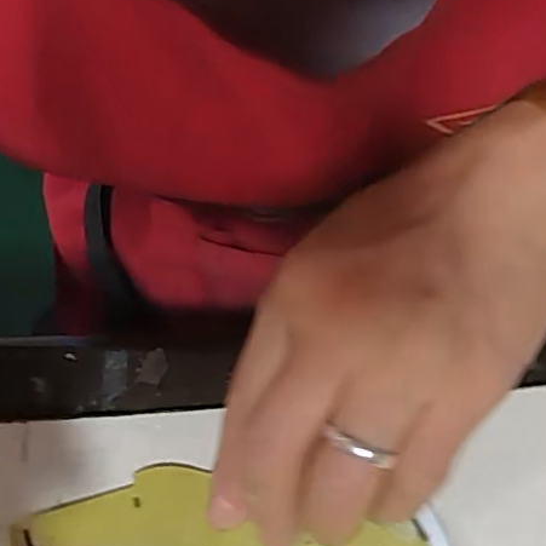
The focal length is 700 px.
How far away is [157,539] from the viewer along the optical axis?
9.13 inches

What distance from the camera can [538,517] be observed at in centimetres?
21.6

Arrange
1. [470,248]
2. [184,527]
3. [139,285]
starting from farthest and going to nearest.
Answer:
[139,285] → [184,527] → [470,248]

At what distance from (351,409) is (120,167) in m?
0.10

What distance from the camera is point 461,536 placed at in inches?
8.55

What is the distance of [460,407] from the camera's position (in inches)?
7.12

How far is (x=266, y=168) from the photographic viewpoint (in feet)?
0.61

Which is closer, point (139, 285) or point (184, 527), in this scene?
point (184, 527)

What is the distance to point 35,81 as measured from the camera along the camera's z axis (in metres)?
0.20

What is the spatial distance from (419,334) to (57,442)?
14.1cm

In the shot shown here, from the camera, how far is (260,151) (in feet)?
0.60

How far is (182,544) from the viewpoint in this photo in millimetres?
231

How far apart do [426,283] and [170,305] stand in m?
0.21

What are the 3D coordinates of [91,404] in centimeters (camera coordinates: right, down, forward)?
(-6.4, 4.9, 26.3)

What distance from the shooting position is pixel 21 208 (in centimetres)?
115.7

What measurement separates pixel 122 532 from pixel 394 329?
11.9 cm

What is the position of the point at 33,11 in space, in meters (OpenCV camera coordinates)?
(-0.054, -0.060, 0.183)

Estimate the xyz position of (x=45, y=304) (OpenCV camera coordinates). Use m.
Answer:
(-0.337, 0.055, 1.142)

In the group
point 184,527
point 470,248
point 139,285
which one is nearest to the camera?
point 470,248

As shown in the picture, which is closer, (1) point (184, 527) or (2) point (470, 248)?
(2) point (470, 248)

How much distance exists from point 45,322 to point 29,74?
38.80 inches

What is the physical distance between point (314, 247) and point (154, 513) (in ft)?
0.35
